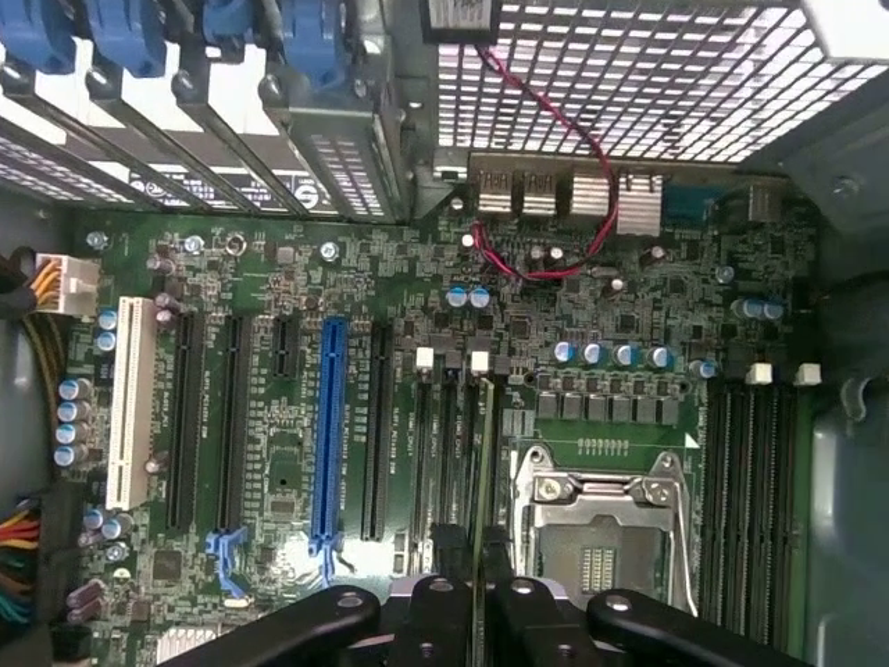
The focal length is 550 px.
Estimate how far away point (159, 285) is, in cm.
23.5
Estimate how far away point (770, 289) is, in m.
0.238
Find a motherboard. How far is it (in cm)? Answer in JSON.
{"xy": [338, 392], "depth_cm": 22.7}
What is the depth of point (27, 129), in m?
0.151
